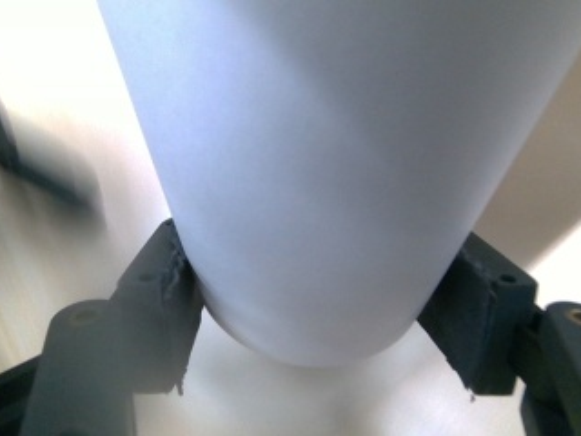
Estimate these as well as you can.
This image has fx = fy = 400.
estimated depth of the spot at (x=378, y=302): 7.0cm
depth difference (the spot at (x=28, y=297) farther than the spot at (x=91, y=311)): 10.2cm
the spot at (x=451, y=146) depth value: 4.7cm
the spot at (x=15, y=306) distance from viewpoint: 16.2cm
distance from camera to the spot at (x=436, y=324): 9.1cm
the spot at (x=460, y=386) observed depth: 14.8cm
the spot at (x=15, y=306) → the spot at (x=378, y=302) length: 16.3cm
